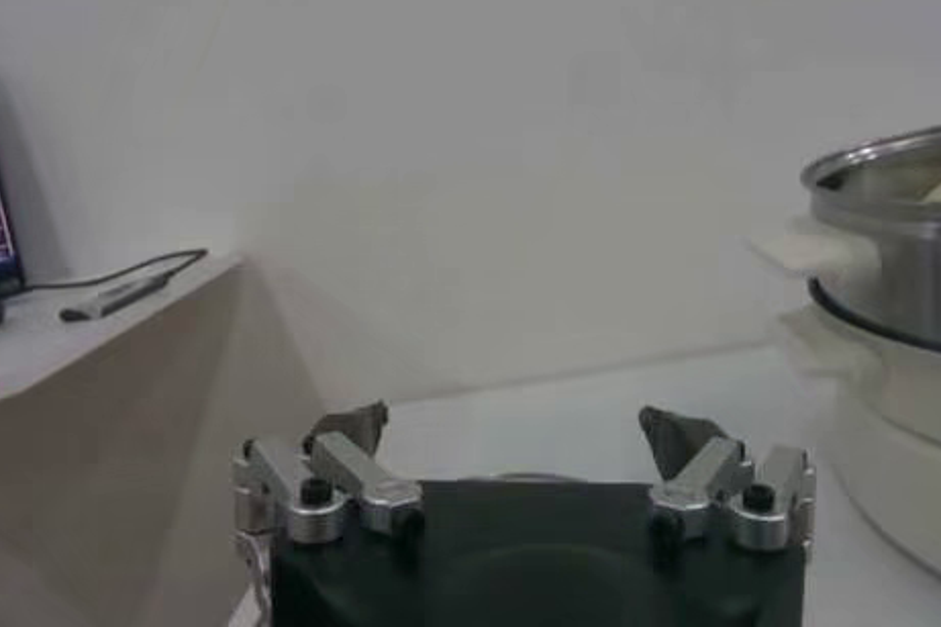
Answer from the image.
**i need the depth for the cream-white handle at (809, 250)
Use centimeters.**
Approximately 37.1 centimeters.

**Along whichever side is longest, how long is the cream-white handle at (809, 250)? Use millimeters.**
Approximately 73 millimeters.

